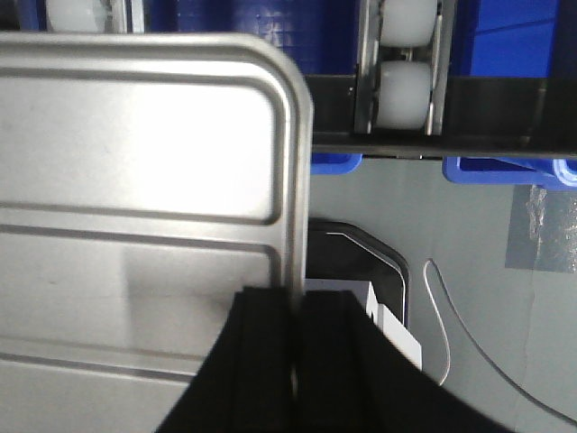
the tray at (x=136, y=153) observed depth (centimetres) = 14.1
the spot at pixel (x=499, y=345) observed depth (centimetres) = 102.0
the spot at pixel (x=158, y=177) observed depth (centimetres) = 14.2
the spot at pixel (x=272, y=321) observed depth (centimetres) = 10.1
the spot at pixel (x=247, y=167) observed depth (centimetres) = 13.3
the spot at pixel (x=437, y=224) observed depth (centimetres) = 97.3
